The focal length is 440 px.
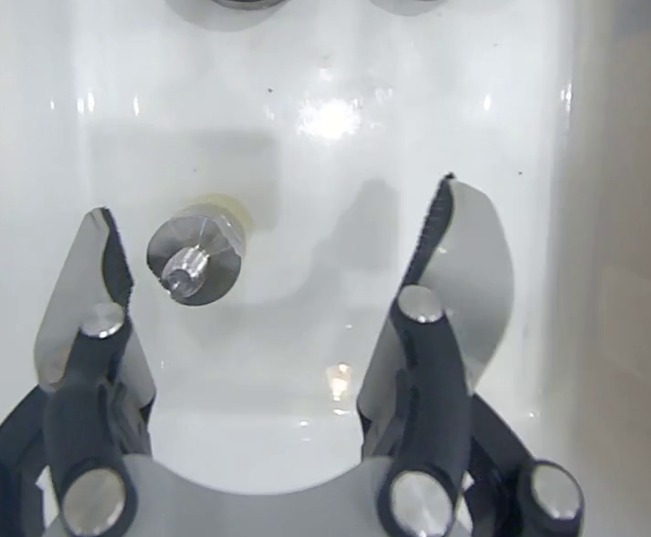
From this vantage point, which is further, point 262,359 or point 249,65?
point 262,359

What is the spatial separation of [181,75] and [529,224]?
137 millimetres

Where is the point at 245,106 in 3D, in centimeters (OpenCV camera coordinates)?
(-2.8, -5.6, 14.3)

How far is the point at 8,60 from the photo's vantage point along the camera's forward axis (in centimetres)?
11.9

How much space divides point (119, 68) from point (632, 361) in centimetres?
19.1

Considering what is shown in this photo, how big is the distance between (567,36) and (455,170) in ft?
0.196

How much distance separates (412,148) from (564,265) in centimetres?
7.1

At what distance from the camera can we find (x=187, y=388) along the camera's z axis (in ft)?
0.566

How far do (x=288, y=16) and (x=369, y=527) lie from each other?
0.140 meters

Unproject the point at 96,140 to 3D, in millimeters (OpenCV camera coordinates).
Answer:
(-81, -44, 141)

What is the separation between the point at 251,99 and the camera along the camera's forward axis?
5.60 inches

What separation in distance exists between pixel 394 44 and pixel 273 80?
0.143ft

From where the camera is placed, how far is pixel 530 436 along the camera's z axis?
18.8 centimetres

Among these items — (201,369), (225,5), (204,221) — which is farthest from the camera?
(201,369)

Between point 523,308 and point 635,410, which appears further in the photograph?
point 523,308

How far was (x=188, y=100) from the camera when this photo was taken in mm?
140

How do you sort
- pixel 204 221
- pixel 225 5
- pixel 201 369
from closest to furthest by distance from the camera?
1. pixel 204 221
2. pixel 225 5
3. pixel 201 369

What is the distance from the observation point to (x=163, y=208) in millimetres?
150

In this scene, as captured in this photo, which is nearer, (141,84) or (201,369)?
(141,84)

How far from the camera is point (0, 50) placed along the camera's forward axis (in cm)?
11.7

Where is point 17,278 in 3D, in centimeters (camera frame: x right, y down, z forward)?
(-10.4, 0.4, 13.7)

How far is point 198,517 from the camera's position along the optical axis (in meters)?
0.060

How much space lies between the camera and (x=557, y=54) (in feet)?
0.484
